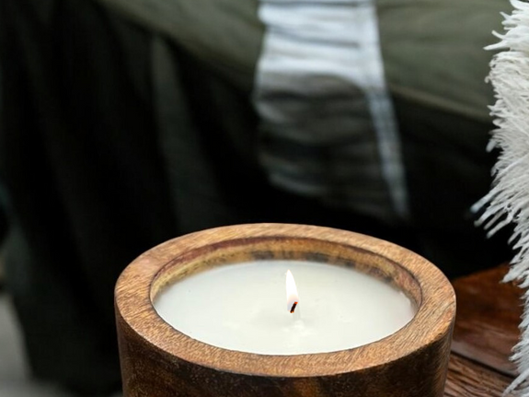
Next, the distance between the wooden bowl candle at pixel (275, 387) and the white wax at pixel (268, 316). (Unit: centimeters) Roughly is fine.
approximately 7 cm

Between the point at (461, 53) and the point at (156, 279), what's the distance in centimeters? Roughly is fine.
approximately 33 cm

Along the viewing direction, how far away is the white wax at pixel (268, 316) in centimeters? Roughly is fine.
approximately 52 cm

